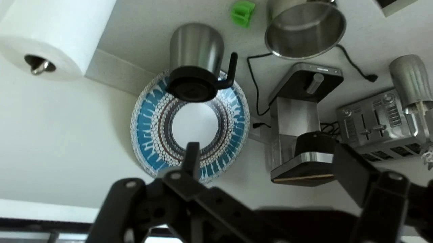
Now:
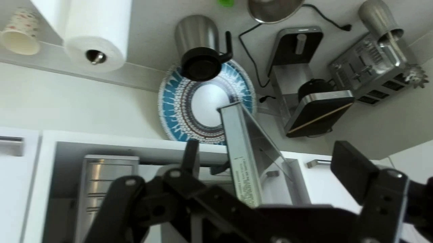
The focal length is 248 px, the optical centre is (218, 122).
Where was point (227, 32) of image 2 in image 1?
[234, 53]
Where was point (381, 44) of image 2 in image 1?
[406, 110]
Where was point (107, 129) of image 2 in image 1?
[61, 133]
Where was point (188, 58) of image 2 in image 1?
[178, 77]
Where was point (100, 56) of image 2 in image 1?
[46, 64]
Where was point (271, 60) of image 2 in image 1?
[276, 90]
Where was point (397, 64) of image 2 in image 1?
[415, 133]
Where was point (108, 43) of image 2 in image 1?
[59, 52]
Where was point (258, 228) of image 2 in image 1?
on the gripper
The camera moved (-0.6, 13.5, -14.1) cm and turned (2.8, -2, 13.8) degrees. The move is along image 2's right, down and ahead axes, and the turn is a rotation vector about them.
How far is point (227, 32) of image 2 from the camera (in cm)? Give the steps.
In image 1: (234, 53)
Lens distortion: small
Without the rotation = (234, 53) rotated by (-2.8, 2, -13.8) degrees = (227, 63)
Disparity in y = 63 − 32 = 31 px
Pixels from centre = 63 − 122 = -59 px
Depth = (focal length × move down − pixels from centre × move ahead) / disparity = (248 × 13.5 − (-59) × (-14.1)) / 31 = (3348 − 831.9) / 31 = 2516.1 / 31 = 81.2 cm
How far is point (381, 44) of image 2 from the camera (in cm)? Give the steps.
In image 1: (406, 110)
Lens distortion: small
Without the rotation = (406, 110) rotated by (-2.8, 2, -13.8) degrees = (412, 75)
Disparity in x = 412 − 381 = 31 px
Pixels from centre = 412 − 218 = 194 px
Depth = (focal length × move right − pixels from centre × move ahead) / disparity = (248 × (-0.6) − 194 × (-14.1)) / 31 = (-148.8 − (-2735.4)) / 31 = 2586.6 / 31 = 83.4 cm
